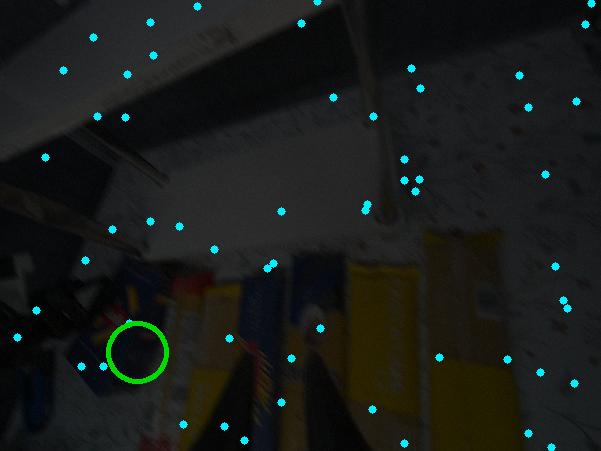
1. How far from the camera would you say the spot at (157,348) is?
approximately 18.3 inches
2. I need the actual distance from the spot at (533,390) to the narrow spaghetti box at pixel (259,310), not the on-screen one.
approximately 12.8 inches
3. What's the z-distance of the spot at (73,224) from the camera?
approximately 15.0 inches
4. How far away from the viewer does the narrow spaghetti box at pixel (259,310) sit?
approximately 15.5 inches
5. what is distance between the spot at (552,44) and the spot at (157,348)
approximately 32.6 inches
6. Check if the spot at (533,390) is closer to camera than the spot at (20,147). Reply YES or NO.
NO
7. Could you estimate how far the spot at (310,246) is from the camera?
approximately 17.7 inches
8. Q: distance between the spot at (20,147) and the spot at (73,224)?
approximately 8.8 inches
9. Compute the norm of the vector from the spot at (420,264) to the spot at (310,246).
approximately 6.7 inches
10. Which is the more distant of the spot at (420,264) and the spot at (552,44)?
the spot at (552,44)
